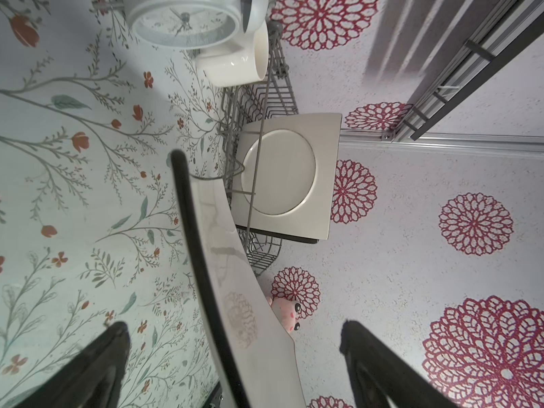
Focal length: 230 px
Query: What's farther from the viewpoint: pixel <121, 130> or pixel <329, 271>?
A) pixel <329, 271>
B) pixel <121, 130>
Result: A
Query: How far away from the viewer does pixel <194, 371> sit?
A) 0.283 m
B) 0.445 m
Result: B
Query: Depth-wise, which is further back, pixel <462, 247> or pixel <460, 14>?
A) pixel <460, 14>
B) pixel <462, 247>
Result: B
Query: how much further back is pixel <495, 116> compared to pixel <214, 277>
A) 0.772 m
B) 0.521 m
Result: B
Query: Please determine how far apart pixel <121, 130> and pixel <462, 247> are.
A) 3.830 m
B) 0.901 m
C) 1.459 m
D) 2.364 m
Result: B
